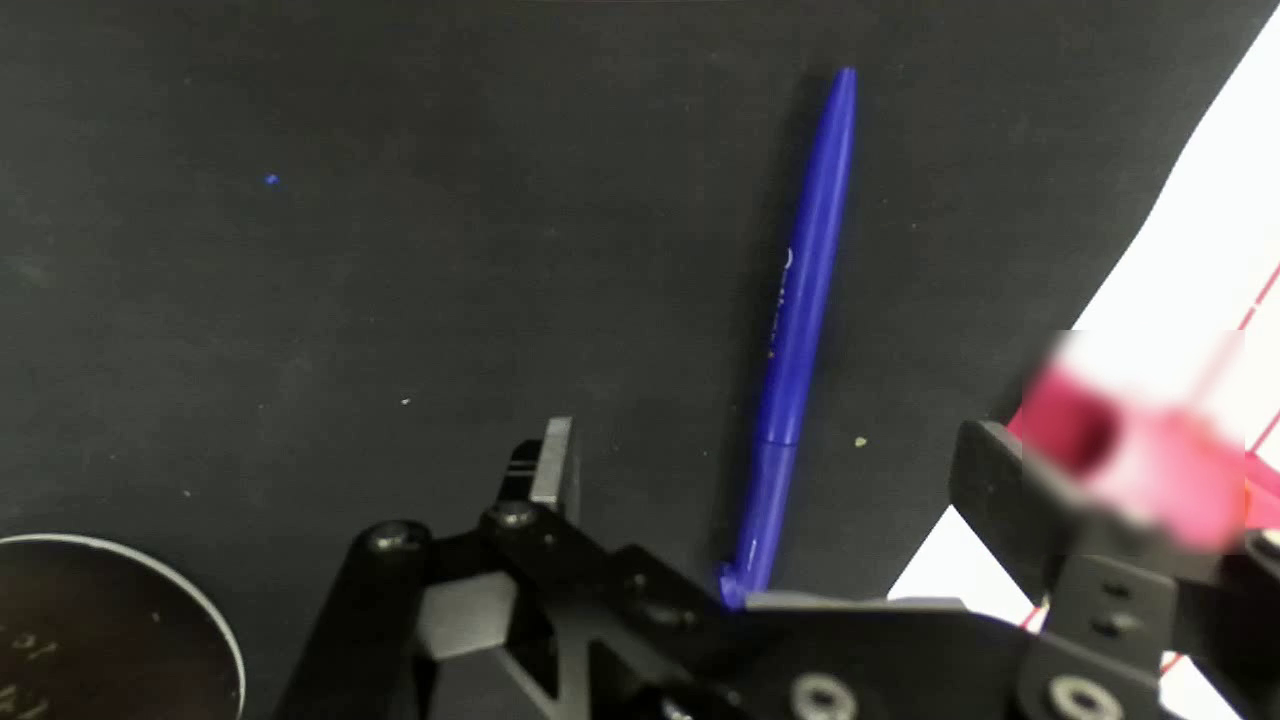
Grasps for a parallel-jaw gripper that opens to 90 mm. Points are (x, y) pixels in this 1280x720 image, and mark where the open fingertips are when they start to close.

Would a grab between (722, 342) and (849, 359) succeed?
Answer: Yes

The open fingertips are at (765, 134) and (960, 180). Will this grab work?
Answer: No

